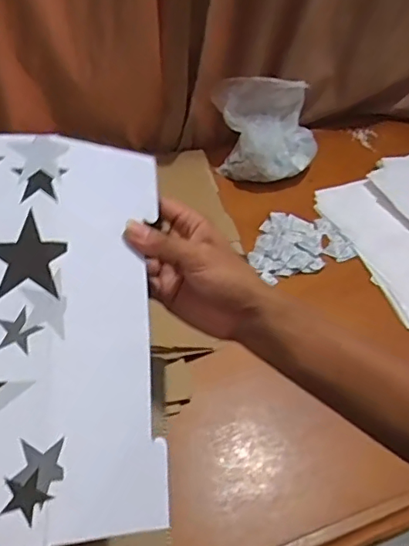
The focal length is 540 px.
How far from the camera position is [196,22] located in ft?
2.917

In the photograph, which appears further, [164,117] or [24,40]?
[164,117]

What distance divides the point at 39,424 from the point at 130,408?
61mm

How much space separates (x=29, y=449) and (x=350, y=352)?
24.8cm

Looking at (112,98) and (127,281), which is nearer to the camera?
(127,281)

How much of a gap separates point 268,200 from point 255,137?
0.134 meters

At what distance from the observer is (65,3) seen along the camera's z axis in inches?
31.53

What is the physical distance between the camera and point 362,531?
0.738m

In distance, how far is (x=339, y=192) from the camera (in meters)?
1.116

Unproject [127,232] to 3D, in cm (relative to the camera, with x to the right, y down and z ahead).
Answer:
(-5.8, -3.1, 40.6)

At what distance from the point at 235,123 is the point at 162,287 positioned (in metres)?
0.707

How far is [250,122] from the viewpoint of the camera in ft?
3.467

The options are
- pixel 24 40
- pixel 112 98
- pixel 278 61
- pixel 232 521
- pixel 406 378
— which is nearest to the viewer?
pixel 406 378

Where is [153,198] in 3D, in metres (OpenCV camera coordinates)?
(-0.041, -0.060, 0.428)

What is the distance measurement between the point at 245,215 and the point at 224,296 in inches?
28.71

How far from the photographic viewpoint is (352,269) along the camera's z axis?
99.9 centimetres

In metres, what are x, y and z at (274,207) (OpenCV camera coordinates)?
(0.144, -0.137, 1.126)

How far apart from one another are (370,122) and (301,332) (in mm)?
1010

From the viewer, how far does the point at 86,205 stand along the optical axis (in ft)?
1.310

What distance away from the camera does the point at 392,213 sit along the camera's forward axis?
1.079 metres

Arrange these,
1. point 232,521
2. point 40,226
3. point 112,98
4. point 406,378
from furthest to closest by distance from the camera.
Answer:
point 112,98 → point 232,521 → point 406,378 → point 40,226

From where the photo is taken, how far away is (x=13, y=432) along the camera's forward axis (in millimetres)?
346

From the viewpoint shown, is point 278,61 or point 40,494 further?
point 278,61
